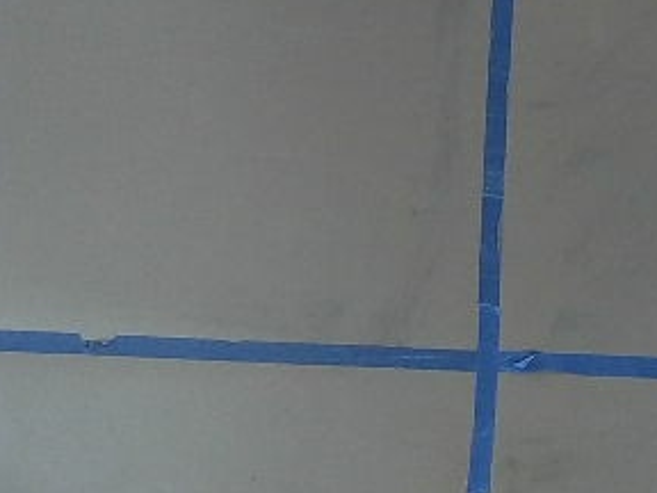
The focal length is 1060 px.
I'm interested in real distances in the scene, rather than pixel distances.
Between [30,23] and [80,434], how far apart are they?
0.628ft

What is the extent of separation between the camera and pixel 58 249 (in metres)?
0.498

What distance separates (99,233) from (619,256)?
24.2cm

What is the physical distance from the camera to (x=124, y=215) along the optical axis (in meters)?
0.498

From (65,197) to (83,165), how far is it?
0.017m

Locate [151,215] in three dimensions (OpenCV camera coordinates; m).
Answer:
(-0.082, -0.014, 0.498)

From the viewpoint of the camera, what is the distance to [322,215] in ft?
1.626

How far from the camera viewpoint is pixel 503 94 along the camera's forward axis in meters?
0.496

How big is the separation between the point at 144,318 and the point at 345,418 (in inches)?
4.12

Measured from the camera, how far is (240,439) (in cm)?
49.2

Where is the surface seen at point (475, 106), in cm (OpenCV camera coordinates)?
(6.8, -6.5, 49.6)

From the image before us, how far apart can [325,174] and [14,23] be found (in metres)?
0.159

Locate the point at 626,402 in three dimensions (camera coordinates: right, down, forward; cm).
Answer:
(13.9, 7.3, 48.8)

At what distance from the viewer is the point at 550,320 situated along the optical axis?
491mm

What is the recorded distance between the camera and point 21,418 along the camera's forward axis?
495 millimetres

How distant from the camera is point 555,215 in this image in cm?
49.3

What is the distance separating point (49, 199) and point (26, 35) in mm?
76

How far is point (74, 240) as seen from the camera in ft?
1.634
